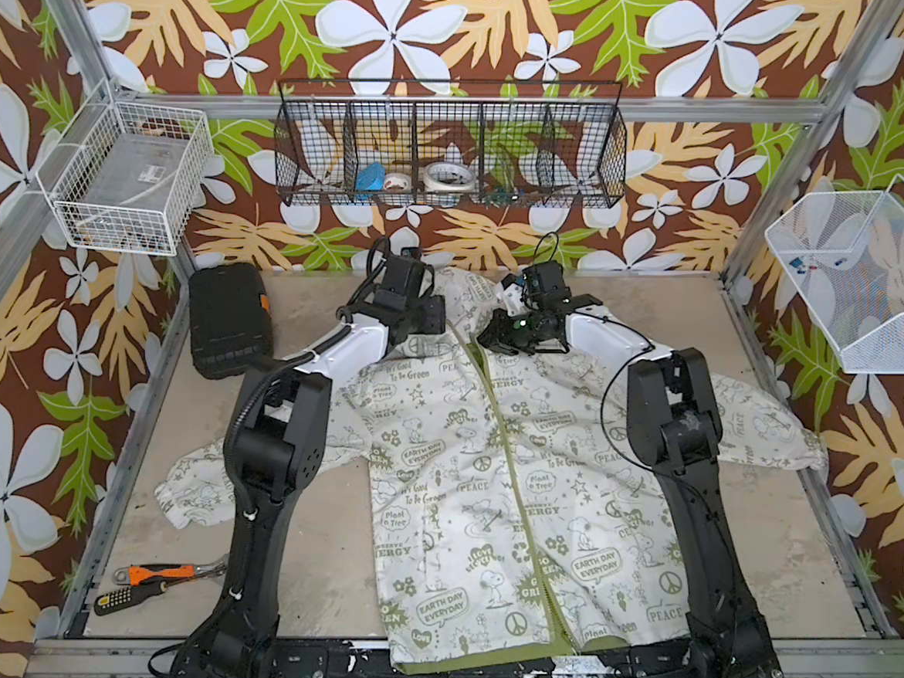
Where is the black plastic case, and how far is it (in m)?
(228, 304), 1.106 m
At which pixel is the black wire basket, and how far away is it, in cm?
(460, 144), 100.3 cm
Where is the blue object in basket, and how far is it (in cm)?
(370, 177), 95.2 cm
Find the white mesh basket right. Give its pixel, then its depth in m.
(863, 260), 0.892 m
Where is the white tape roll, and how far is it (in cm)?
(439, 176), 100.3 cm
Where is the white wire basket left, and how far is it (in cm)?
(126, 174), 87.3 cm
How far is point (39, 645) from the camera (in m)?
0.786
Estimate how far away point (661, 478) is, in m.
0.680
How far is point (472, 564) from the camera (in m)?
0.847
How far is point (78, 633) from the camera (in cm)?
79.8
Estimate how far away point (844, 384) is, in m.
0.925
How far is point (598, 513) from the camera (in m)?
0.896
